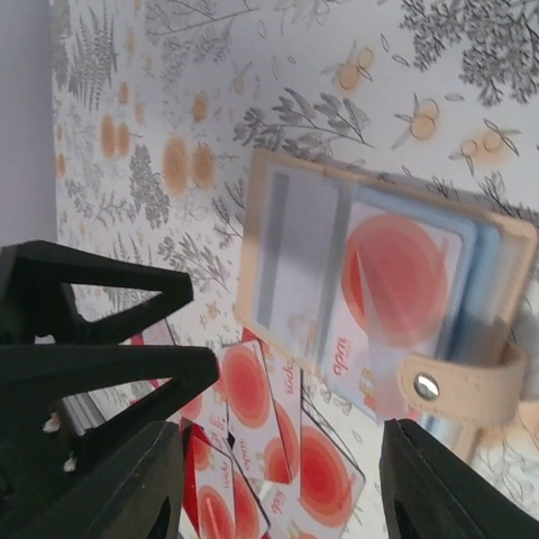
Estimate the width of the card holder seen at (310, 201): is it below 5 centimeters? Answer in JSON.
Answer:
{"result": false}
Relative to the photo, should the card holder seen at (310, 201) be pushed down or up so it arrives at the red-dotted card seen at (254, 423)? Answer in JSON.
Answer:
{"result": "down"}
